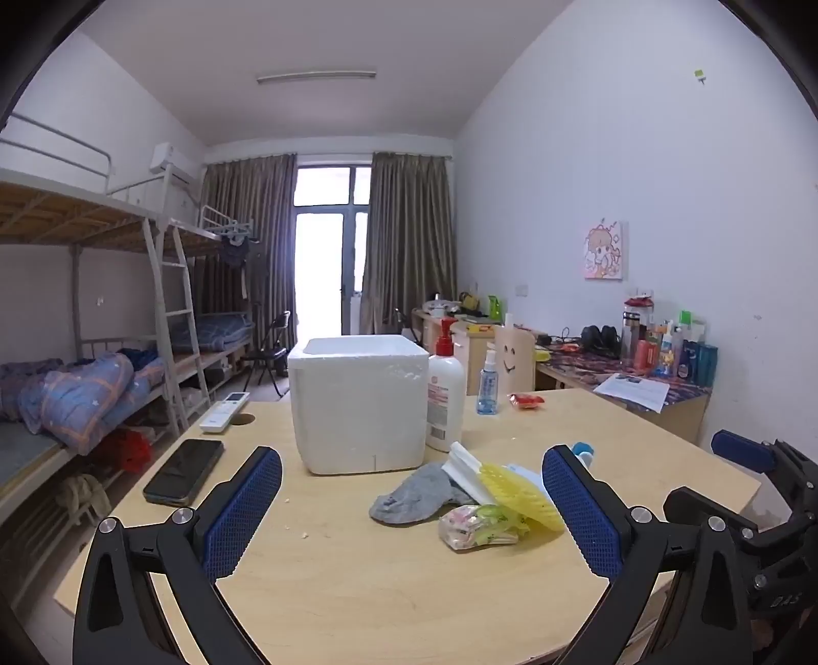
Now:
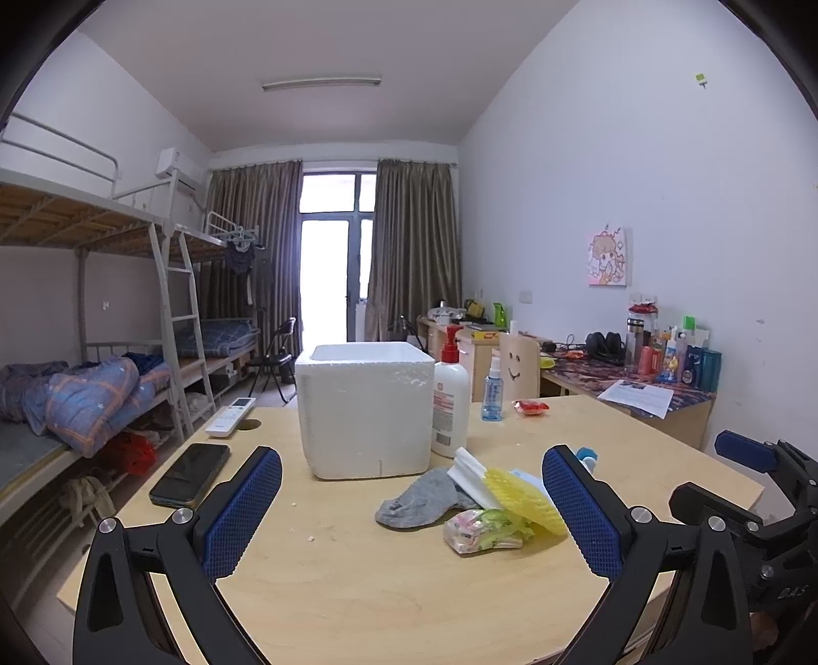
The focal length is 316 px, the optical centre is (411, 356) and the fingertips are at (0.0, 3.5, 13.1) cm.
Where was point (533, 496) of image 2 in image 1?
[529, 491]
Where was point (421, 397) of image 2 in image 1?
[415, 391]
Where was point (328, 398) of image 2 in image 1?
[321, 392]
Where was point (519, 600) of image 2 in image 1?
[515, 598]
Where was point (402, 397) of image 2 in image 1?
[396, 391]
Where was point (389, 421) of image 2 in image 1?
[383, 416]
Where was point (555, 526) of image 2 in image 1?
[552, 522]
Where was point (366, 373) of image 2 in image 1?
[360, 367]
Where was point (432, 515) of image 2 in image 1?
[427, 510]
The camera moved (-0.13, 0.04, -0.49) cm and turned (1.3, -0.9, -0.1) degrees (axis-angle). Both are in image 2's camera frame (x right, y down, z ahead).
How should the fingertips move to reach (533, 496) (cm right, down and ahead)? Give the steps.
In image 1: (529, 491)
Lens distortion: too large to triangulate
Depth ≈ 24.9 cm
Right of the camera ≈ 11.0 cm
Down from the camera ≈ 12.6 cm
From the fingertips = (right, down, depth) − fingertips = (11.0, 12.6, 24.9) − (0.0, 3.5, 13.1) = (11.0, 9.1, 11.8) cm
Between the fingers? no
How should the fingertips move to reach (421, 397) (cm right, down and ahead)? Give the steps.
In image 1: (415, 391)
Lens distortion: small
With the camera's turn undone = (415, 391) rotated by (-1.3, 0.9, 0.1) degrees = (420, 398)
Disparity in x = 420 − 421 = -1 px, too small to triangulate
Depth ≈ 39.5 cm
Right of the camera = (x − centre x) × depth ÷ focal length = (421 − 411) × 39.5 ÷ 316 = 1.2 cm
Down from the camera = (y − centre y) × depth ÷ focal length = (397 − 356) × 39.5 ÷ 316 = 5.1 cm
From the fingertips = (right, down, depth) − fingertips = (1.2, 5.1, 39.5) − (0.0, 3.5, 13.1) = (1.2, 1.6, 26.4) cm
Between the fingers? no
